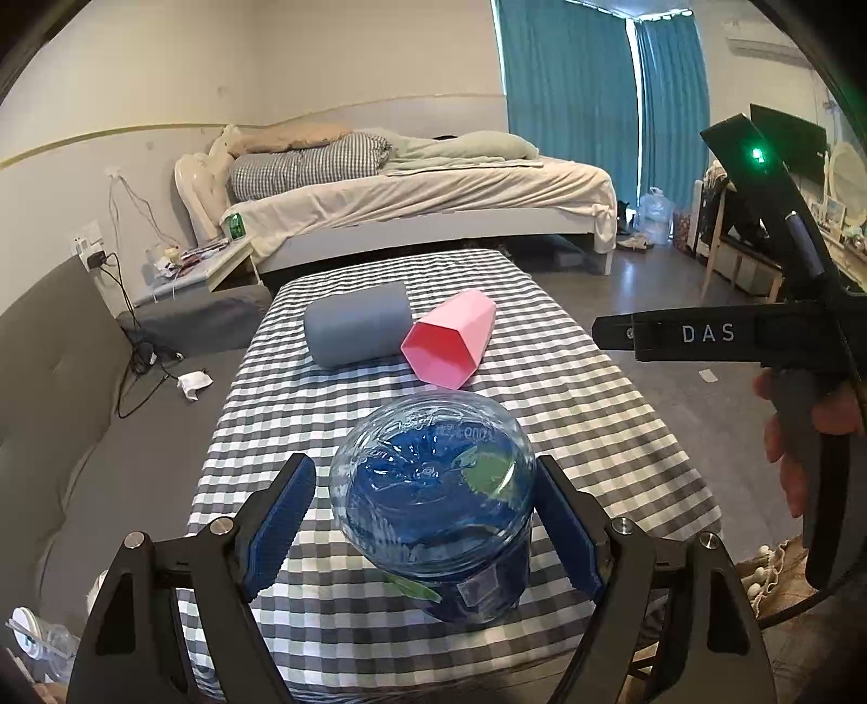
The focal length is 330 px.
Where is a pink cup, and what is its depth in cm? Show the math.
Location: (444, 348)
Opposite edges: (422, 318), (483, 355)
Span in pixels = sqrt((483 - 422)^2 + (355 - 318)^2) = 71 px
Physical span: about 5.9 cm
Distance from the camera = focal length * physical span / span in pixels = 330 * 5.9 / 71 = 27.4 cm
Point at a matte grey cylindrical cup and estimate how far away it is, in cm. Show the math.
Location: (347, 328)
Opposite edges: (305, 338), (411, 313)
Span in pixels = sqrt((411 - 305)^2 + (338 - 313)^2) = 109 px
Physical span: about 10.1 cm
Distance from the camera = focal length * physical span / span in pixels = 330 * 10.1 / 109 = 30.6 cm
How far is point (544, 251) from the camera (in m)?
1.842
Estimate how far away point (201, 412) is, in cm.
60.7
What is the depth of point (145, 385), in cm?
71.1
